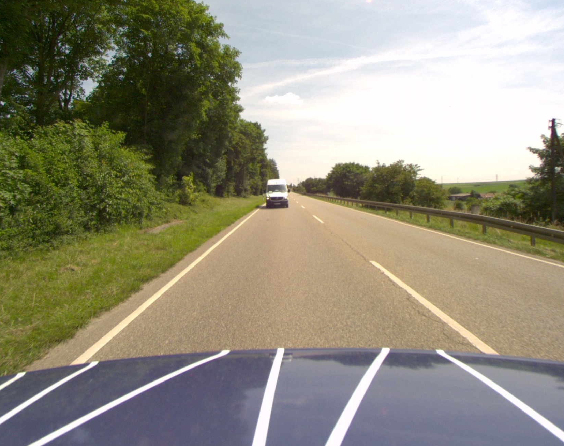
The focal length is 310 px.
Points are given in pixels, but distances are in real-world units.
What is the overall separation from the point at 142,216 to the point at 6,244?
239 inches

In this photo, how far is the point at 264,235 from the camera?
11.5m

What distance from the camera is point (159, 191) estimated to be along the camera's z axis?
61.1 ft

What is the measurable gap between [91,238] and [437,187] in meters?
22.9

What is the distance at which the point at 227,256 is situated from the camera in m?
8.08

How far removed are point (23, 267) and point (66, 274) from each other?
1.50 meters

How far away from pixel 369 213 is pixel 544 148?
60.7ft

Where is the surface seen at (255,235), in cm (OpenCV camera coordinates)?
(-98, 44, 1155)

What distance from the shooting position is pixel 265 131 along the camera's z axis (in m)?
58.2

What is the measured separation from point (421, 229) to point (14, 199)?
1336cm

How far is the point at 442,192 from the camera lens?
2365cm

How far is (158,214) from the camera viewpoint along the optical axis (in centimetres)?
1589

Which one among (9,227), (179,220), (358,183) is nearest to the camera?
(9,227)

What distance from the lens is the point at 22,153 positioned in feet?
23.4

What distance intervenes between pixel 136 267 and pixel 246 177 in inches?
2149

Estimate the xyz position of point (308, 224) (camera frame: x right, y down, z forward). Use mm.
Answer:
(1209, 27, 14539)

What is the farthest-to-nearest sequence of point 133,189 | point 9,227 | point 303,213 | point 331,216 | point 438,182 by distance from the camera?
point 438,182, point 303,213, point 331,216, point 133,189, point 9,227

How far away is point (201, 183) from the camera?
3319cm

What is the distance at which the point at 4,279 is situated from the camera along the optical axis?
19.7 feet

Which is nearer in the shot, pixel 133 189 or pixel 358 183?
pixel 133 189

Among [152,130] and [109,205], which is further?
[152,130]

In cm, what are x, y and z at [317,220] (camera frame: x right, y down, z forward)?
(183, -18, 1628)

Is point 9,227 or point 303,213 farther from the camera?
point 303,213
